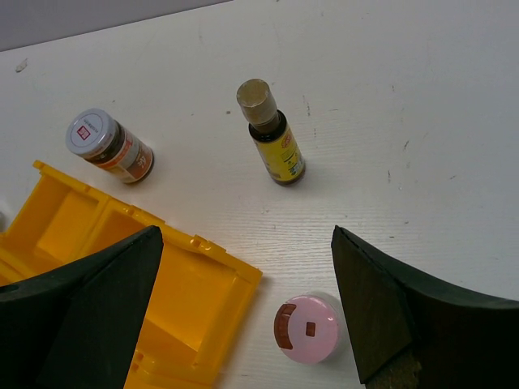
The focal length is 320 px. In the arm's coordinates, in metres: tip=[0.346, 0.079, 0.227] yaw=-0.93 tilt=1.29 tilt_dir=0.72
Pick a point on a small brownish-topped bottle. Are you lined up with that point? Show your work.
Small brownish-topped bottle: pixel (269, 129)
Spot straight below the gripper: (307, 288)
Gap right in the picture: about -0.011 m
Gap up in the picture: about 0.123 m
Picture right, in the arm's axes = (cos(yaw), sin(yaw)) = (cos(-0.93), sin(-0.93)) = (0.598, -0.802)
Picture up, in the arm's axes = (-sin(yaw), cos(yaw)) = (0.802, 0.598)
Move = gap right * picture right + gap up * picture up = -0.011 * (0.598, -0.802) + 0.123 * (0.802, 0.598) = (0.092, 0.082) m
New position = tip + move = (0.346, 0.079) + (0.092, 0.082) = (0.438, 0.161) m
Length of the move = sqrt(0.092^2 + 0.082^2) = 0.123 m
Lined up (within 0.02 m)? 0.123 >= 0.02, so no
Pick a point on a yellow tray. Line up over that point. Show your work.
Yellow tray: pixel (67, 220)
Spot straight below the gripper: (307, 288)
Gap right in the picture: about -0.338 m
Gap up in the picture: about 0.101 m
Picture right, in the arm's axes = (cos(yaw), sin(yaw)) = (cos(-0.93), sin(-0.93)) = (0.598, -0.802)
Picture up, in the arm's axes = (-sin(yaw), cos(yaw)) = (0.802, 0.598)
Move = gap right * picture right + gap up * picture up = -0.338 * (0.598, -0.802) + 0.101 * (0.802, 0.598) = (-0.121, 0.331) m
New position = tip + move = (0.346, 0.079) + (-0.121, 0.331) = (0.225, 0.410) m
Length of the move = sqrt((-0.121)^2 + 0.331^2) = 0.352 m
Lined up already (within 0.02 m)? 0.352 >= 0.02, so no
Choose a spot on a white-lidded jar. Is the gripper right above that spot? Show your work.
White-lidded jar: pixel (96, 138)
Spot straight below the gripper: (307, 288)
Gap right in the picture: about -0.220 m
Gap up in the picture: about 0.162 m
Picture right, in the arm's axes = (cos(yaw), sin(yaw)) = (cos(-0.93), sin(-0.93)) = (0.598, -0.802)
Picture up, in the arm's axes = (-sin(yaw), cos(yaw)) = (0.802, 0.598)
Move = gap right * picture right + gap up * picture up = -0.220 * (0.598, -0.802) + 0.162 * (0.802, 0.598) = (-0.002, 0.273) m
New position = tip + move = (0.346, 0.079) + (-0.002, 0.273) = (0.344, 0.352) m
Length of the move = sqrt((-0.002)^2 + 0.273^2) = 0.273 m
Lined up (within 0.02 m)? 0.273 >= 0.02, so no
